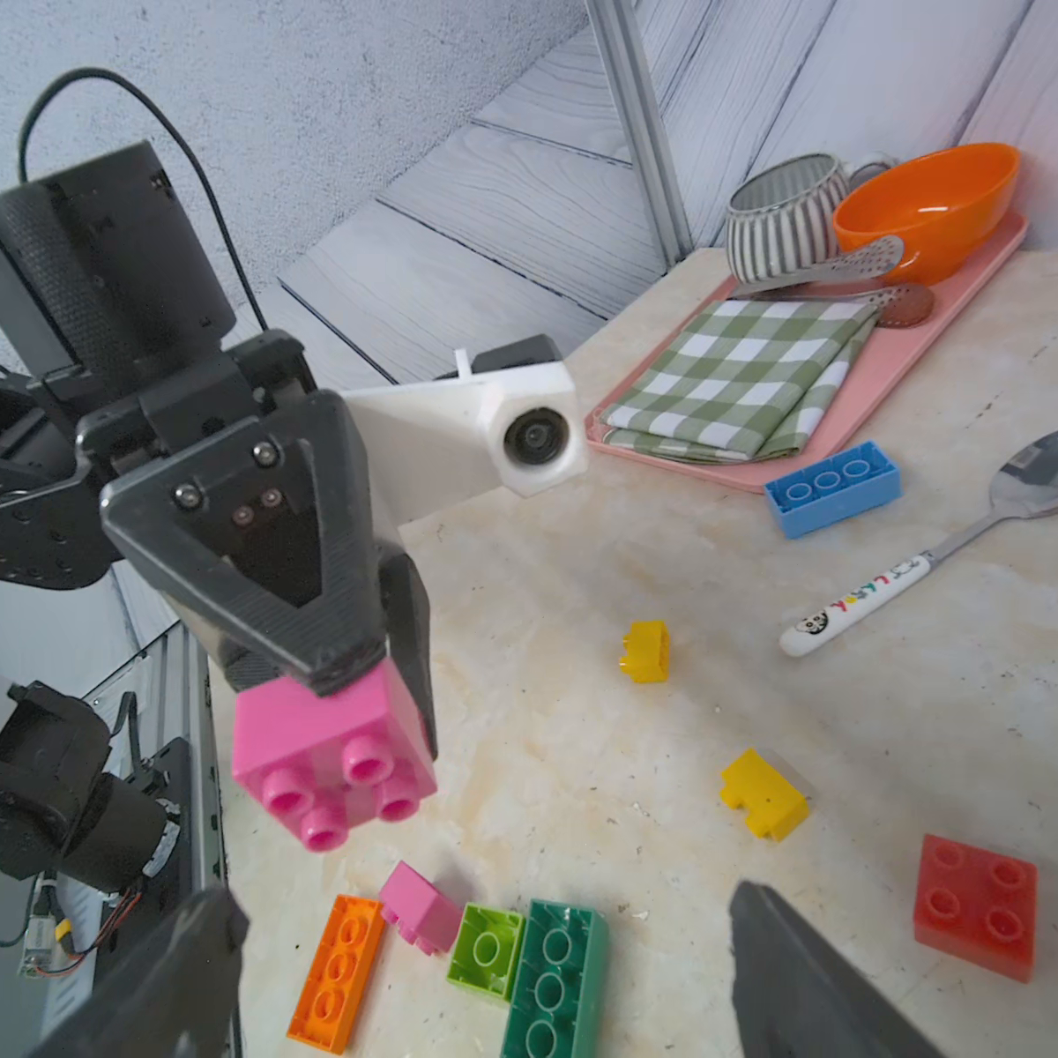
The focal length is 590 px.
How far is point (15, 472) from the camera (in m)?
0.22
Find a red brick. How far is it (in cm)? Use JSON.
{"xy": [976, 908], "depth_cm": 20.2}
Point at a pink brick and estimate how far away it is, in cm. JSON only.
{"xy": [334, 759], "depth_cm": 10.9}
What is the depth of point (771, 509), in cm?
35.4
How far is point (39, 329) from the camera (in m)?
0.17
